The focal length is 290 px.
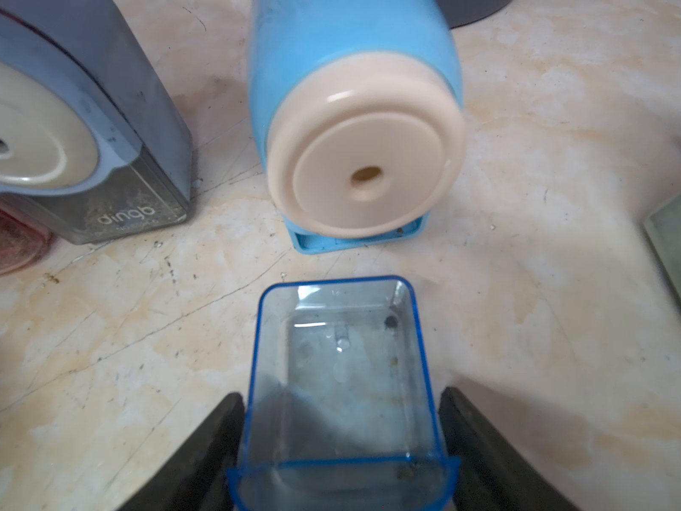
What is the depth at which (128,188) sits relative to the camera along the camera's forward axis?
0.113 metres

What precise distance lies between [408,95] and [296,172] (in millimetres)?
29

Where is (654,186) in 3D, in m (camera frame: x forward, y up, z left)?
(0.136, 0.031, -0.150)

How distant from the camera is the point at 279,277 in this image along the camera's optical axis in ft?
0.421

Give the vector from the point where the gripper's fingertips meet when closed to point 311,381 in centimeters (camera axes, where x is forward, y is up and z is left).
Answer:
(1.1, 0.6, 1.1)

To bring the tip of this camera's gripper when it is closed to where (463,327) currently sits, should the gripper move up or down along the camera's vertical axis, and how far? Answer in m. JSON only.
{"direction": "up", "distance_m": 0.023}

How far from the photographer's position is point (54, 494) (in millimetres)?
99

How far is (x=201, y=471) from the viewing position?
69 millimetres

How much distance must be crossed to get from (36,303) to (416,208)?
0.563 feet

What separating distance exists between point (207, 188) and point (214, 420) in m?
0.112

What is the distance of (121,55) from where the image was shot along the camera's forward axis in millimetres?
105

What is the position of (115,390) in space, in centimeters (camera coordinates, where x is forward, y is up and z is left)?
(11.2, -4.9, 8.8)

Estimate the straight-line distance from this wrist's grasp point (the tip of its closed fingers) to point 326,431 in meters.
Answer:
0.010

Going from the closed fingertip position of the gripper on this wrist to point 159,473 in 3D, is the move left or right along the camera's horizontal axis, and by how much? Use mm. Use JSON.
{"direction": "left", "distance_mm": 40}

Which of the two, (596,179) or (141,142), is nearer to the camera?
(141,142)

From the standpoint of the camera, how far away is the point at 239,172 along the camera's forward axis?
0.157 m

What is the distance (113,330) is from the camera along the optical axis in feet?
0.403

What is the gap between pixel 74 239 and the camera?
130 mm

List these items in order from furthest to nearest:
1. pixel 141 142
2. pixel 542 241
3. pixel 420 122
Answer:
1. pixel 542 241
2. pixel 141 142
3. pixel 420 122

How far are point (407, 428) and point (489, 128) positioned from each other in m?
0.149

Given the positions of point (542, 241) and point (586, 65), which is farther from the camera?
point (586, 65)

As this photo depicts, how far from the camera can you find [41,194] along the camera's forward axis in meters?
0.104

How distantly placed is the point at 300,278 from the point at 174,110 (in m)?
0.100

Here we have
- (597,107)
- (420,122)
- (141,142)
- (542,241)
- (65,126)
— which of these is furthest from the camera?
(597,107)

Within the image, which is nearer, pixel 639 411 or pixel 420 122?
pixel 420 122

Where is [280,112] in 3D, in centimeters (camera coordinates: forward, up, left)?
(6.4, 3.0, 1.4)

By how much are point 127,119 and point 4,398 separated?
11.4cm
